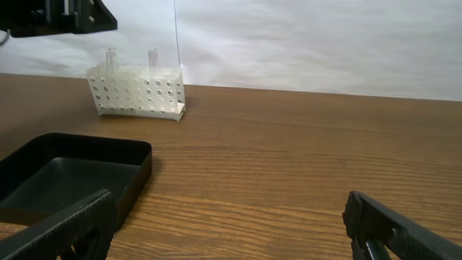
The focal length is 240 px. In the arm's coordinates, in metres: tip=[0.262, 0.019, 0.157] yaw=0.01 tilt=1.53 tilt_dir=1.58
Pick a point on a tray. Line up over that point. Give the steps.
Tray: at (137, 173)
Where the gripper would land: below the picture
Error right in the picture ≈ -0.115 m
Error up in the picture ≈ 0.151 m
Picture right, in the arm's axes = (cos(yaw), sin(yaw)) = (cos(0.01), sin(0.01)) = (1.000, 0.010)
Picture up, in the arm's axes = (-sin(yaw), cos(yaw)) = (-0.010, 1.000)
Move = error right · picture right + error up · picture up = -0.115 · (1.000, 0.010) + 0.151 · (-0.010, 1.000) = (-0.117, 0.150) m
New position = tip + move = (0.262, 0.019) + (-0.117, 0.150) = (0.145, 0.169) m
Distance to move = √((-0.117)² + 0.150²) = 0.190 m
Lined up before moving (within 0.02 m)? 0.190 ≥ 0.02, so no
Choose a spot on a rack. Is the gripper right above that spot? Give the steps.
Rack: at (137, 92)
Where the gripper would land: below the picture
Error right in the picture ≈ -0.184 m
Error up in the picture ≈ 0.358 m
Picture right, in the arm's axes = (cos(yaw), sin(yaw)) = (cos(0.01), sin(0.01)) = (1.000, 0.010)
Picture up, in the arm's axes = (-sin(yaw), cos(yaw)) = (-0.010, 1.000)
Move = error right · picture right + error up · picture up = -0.184 · (1.000, 0.010) + 0.358 · (-0.010, 1.000) = (-0.188, 0.356) m
New position = tip + move = (0.262, 0.019) + (-0.188, 0.356) = (0.074, 0.375) m
Distance to move = √((-0.188)² + 0.356²) = 0.403 m
Lined up (within 0.02 m)? 0.403 ≥ 0.02, so no
